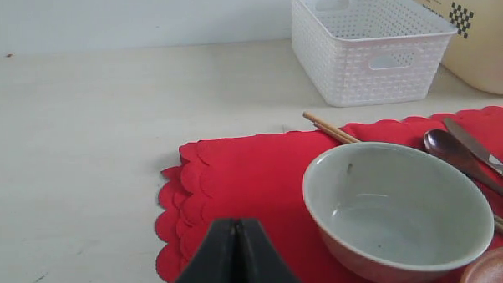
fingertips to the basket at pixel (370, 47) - right: 14.7 cm / up: 0.8 cm / forward: 35.7 cm
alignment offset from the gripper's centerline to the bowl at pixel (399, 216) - right: 13.7 cm / down: 11.1 cm
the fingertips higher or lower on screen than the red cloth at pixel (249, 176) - lower
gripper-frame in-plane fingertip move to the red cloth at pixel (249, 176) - right: 1.3 cm / down: 9.8 cm
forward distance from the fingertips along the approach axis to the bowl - 20.2 cm
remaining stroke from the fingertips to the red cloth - 25.2 cm
